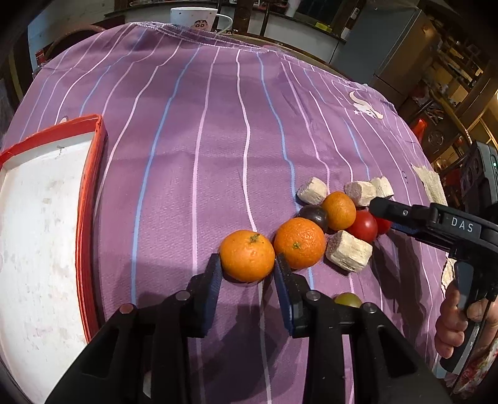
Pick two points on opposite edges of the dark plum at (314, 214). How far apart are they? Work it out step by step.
Real span ≈ 2.4 cm
Opposite edges: (302, 207), (327, 223)
Span in pixels = √((327 − 302)² + (223 − 207)²) = 30 px
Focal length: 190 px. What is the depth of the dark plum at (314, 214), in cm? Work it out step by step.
Distance = focal length × real span ÷ span in pixels = 190 × 2.4 ÷ 30 = 15.2 cm
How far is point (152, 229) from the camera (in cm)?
12.3
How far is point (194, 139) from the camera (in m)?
0.165
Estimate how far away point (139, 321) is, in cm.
6.1
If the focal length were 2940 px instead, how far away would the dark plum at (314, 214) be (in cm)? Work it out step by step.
Distance = focal length × real span ÷ span in pixels = 2940 × 2.4 ÷ 30 = 235.2 cm
